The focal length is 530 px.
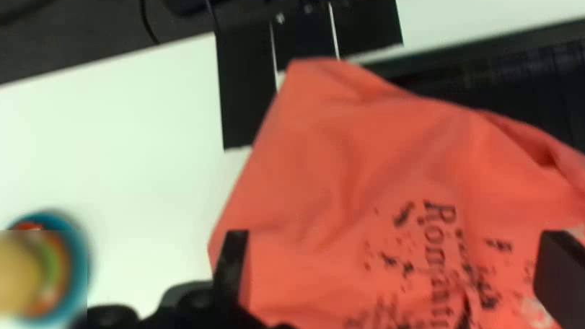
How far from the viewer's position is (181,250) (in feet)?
1.416

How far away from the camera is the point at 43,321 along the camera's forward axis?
44.0 cm

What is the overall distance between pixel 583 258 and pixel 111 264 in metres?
0.392

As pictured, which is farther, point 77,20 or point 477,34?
point 77,20

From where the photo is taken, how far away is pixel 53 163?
48.2 cm

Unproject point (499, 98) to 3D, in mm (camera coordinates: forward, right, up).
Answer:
(380, 147, 47)

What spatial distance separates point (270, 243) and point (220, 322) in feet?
0.831

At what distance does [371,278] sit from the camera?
0.350 meters

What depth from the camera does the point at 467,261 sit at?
0.338 metres

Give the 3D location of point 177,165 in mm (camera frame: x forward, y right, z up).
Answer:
(447, -98, -1)

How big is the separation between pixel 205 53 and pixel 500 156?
0.255 m

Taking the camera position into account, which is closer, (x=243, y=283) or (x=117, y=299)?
(x=243, y=283)

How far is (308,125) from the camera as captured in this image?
38.2 centimetres

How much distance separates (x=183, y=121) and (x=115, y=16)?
1068 mm

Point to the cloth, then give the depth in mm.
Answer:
(342, 158), 371 mm

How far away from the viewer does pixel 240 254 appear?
13.8 centimetres

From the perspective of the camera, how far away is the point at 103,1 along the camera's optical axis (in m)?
1.411

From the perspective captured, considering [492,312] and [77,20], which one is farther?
[77,20]
